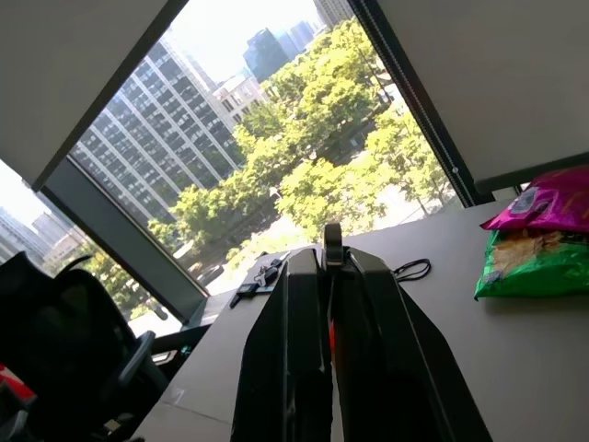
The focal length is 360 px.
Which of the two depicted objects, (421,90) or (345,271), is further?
(421,90)

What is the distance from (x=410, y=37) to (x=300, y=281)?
0.678m

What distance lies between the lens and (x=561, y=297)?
0.361 metres

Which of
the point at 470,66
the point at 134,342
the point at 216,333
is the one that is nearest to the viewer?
the point at 470,66

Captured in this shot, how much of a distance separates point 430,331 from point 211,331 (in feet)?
2.630

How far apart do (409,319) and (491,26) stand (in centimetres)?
65.2

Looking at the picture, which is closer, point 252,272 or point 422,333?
point 422,333

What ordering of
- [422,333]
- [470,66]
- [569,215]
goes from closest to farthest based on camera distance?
[422,333] → [569,215] → [470,66]

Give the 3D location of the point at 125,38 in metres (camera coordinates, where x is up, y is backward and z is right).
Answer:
(0.439, -0.855, -0.392)

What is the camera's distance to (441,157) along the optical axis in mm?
729

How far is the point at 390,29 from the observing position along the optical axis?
642 mm

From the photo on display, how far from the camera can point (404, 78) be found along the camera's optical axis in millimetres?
692

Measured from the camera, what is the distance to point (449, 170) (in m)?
0.736

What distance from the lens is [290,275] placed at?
0.266ft

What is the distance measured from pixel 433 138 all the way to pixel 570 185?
334 millimetres

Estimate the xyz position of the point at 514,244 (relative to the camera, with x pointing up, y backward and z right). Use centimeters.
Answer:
(-2.3, -41.5, 25.4)

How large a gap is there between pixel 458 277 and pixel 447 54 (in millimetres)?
392

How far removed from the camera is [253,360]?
63 millimetres

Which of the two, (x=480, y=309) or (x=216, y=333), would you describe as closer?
(x=480, y=309)

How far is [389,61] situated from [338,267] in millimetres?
702

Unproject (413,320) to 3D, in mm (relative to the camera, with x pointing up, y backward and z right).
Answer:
(-18, -68, 23)

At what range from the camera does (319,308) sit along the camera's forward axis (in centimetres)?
7.1

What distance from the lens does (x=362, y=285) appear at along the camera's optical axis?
76mm
